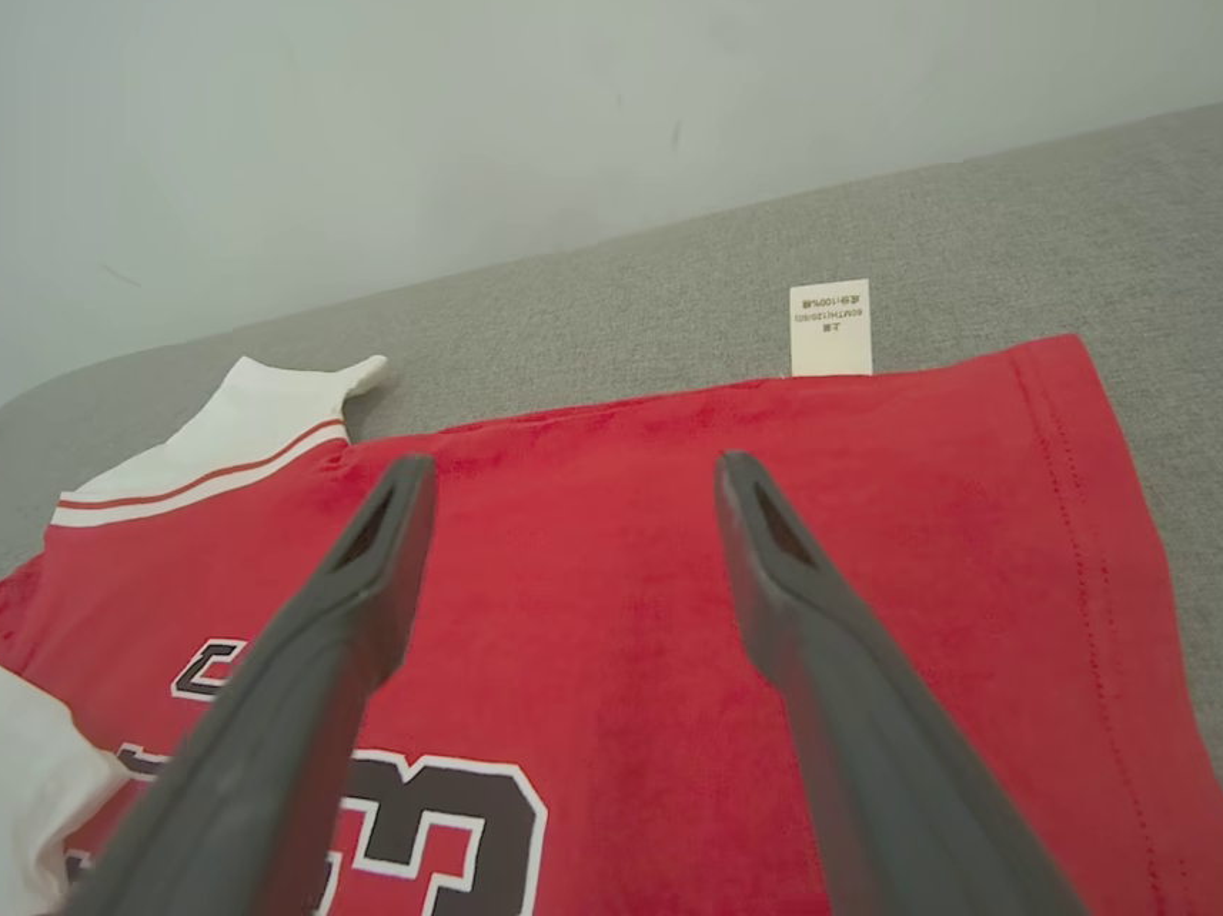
<question>Jaw opening for the white care label? Use cm.</question>
<answer>2.4</answer>
<question>In the actual world, the garment at pixel [575, 778] is how far from the white care label at pixel [829, 307]? Use cm.</question>
<answer>15.7</answer>
